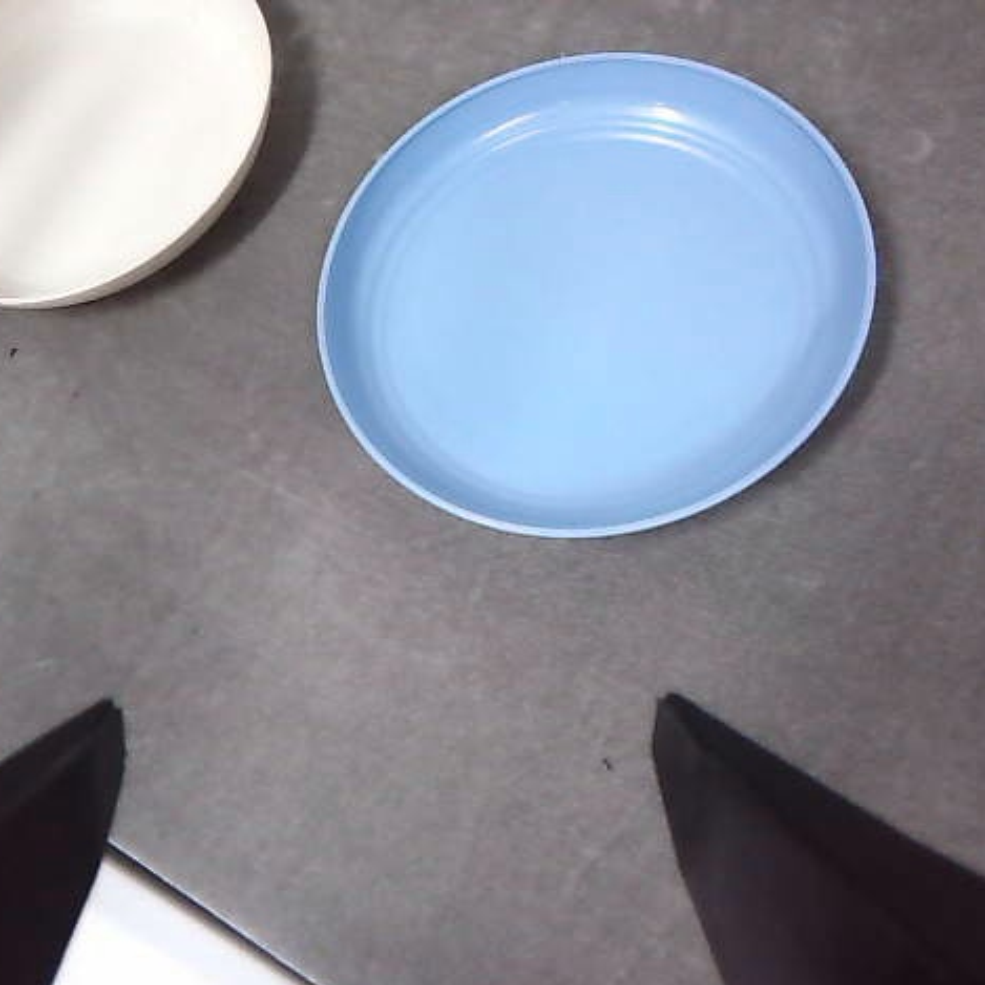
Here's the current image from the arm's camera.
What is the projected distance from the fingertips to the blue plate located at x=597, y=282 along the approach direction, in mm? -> 271 mm from the fingertips.
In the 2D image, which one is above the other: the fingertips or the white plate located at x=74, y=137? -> The white plate located at x=74, y=137 appears above the fingertips in the 2D image.
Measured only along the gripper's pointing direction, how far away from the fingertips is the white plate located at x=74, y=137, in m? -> Approximately 0.392 m.
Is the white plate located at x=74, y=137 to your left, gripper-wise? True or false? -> true
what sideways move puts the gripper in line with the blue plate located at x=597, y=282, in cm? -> Probably 8.1 cm to the right.
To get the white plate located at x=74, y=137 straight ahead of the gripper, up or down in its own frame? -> Move up.
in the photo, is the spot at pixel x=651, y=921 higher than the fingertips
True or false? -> False.
